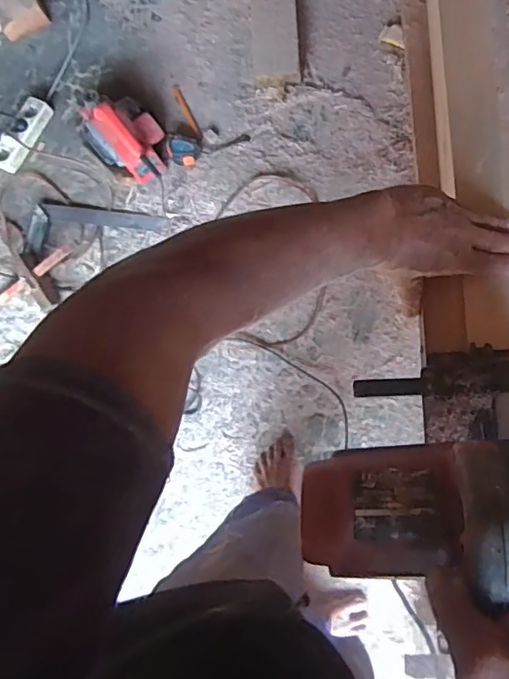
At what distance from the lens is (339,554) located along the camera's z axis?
0.40 meters

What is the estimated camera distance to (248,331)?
1.38 m

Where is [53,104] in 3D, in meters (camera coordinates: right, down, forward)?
(-0.514, -0.631, 1.555)

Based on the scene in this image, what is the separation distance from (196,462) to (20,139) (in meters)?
0.93

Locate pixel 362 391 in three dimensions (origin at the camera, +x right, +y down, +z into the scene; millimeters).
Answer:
(105, 47, 521)

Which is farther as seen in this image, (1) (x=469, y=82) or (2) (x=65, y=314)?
(1) (x=469, y=82)

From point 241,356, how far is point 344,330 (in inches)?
9.84

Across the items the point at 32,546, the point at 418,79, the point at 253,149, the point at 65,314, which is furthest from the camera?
the point at 253,149

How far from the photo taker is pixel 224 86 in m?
1.48

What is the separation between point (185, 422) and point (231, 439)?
0.11m

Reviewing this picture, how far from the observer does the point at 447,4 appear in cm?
57.5

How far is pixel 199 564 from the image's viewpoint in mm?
715

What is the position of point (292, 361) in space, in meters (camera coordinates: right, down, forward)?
(0.100, 0.045, 1.343)

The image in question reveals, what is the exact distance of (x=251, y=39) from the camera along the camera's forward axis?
1.46 m

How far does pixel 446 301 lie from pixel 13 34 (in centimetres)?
156.2

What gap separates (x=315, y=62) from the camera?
4.745ft

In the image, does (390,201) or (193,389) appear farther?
(193,389)

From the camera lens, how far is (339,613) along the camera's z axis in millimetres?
1224

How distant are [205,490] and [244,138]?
87.5 cm

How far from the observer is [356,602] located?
4.032ft

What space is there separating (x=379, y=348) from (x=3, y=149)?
3.508 feet

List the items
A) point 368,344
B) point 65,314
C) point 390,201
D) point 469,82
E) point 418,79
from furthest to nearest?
1. point 368,344
2. point 418,79
3. point 469,82
4. point 390,201
5. point 65,314

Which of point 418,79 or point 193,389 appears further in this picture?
point 193,389
